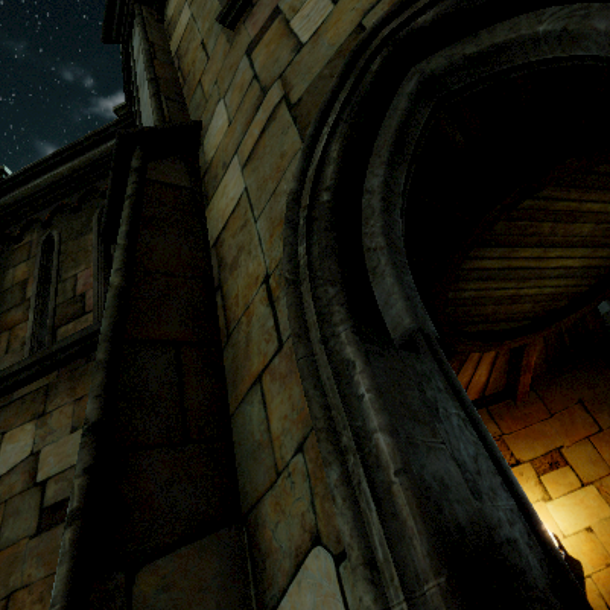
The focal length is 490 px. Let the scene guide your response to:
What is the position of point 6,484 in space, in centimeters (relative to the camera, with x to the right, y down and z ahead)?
(-290, 174, 501)

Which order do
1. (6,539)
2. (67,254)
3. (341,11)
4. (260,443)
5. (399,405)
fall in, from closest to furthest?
(399,405)
(260,443)
(341,11)
(6,539)
(67,254)

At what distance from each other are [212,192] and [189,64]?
2242mm

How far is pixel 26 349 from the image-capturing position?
247 inches

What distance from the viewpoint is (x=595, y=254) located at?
22.3ft

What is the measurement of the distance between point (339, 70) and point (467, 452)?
5.81ft

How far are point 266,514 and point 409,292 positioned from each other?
105 cm

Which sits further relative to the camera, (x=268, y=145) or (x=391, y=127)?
(x=268, y=145)

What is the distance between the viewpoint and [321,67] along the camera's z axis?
261 cm

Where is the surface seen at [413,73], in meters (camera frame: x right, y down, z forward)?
(0.52, -1.11, 2.25)

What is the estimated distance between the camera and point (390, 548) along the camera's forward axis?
4.28ft

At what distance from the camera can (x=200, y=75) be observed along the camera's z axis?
461 cm

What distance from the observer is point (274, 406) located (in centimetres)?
209

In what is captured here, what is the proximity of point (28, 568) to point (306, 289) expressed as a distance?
3.99 m

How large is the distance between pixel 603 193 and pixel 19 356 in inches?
298

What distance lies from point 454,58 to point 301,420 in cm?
171

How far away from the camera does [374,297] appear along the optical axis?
2.03 metres

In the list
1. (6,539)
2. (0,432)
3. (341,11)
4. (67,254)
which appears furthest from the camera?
(67,254)

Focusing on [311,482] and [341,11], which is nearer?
[311,482]

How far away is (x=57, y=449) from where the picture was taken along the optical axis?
5.03 m

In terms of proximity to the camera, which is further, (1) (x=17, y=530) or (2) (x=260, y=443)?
(1) (x=17, y=530)

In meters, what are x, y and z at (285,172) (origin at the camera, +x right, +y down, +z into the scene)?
(-0.10, -0.71, 2.55)

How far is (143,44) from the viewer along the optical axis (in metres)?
5.50
